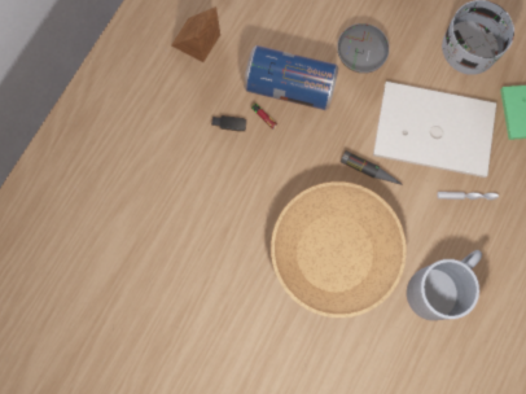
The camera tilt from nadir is 11 degrees.
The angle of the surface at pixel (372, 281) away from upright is 36 degrees.
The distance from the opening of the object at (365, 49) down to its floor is 0.6 inches.
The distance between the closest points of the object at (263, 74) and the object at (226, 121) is 1.5 inches.
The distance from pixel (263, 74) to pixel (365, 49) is 6.7 inches.
